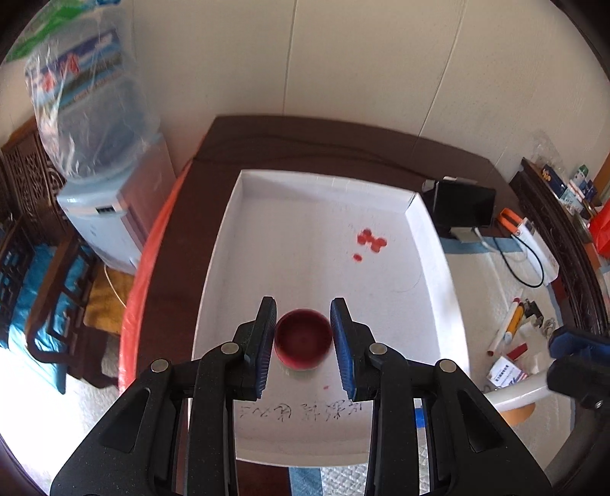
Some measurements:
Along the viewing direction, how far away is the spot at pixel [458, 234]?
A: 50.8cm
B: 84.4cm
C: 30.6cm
C: 30.6cm
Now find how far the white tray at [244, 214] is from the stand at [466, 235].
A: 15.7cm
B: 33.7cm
B: 33.7cm
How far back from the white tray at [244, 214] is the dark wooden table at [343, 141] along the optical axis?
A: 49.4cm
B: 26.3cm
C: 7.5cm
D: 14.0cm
D: 14.0cm
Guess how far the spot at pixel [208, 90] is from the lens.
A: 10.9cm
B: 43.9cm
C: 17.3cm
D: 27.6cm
B: 43.9cm
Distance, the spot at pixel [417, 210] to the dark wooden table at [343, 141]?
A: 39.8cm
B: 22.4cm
B: 22.4cm
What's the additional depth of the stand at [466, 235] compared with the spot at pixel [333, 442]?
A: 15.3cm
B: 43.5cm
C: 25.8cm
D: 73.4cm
A: 15.3cm
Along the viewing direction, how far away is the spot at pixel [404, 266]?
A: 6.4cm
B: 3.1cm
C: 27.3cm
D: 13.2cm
C: 27.3cm
